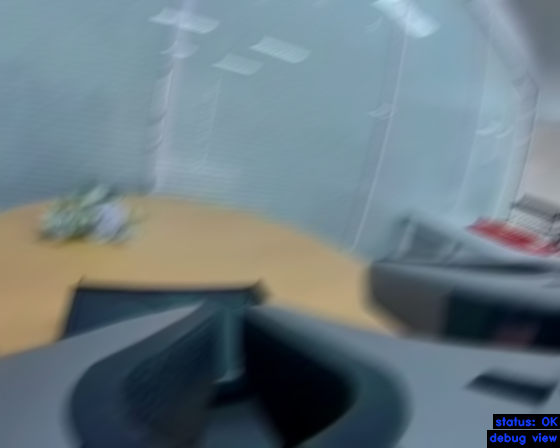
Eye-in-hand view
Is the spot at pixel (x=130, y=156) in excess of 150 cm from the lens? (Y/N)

N

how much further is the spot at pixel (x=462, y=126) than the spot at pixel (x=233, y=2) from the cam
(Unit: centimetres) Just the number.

99.7

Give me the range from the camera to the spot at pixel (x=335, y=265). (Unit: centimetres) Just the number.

68.0

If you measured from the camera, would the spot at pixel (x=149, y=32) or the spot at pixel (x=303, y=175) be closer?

spot at pixel (x=149, y=32)

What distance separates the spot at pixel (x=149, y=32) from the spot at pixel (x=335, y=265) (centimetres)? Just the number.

91.1

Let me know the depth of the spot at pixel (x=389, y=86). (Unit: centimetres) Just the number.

123.1

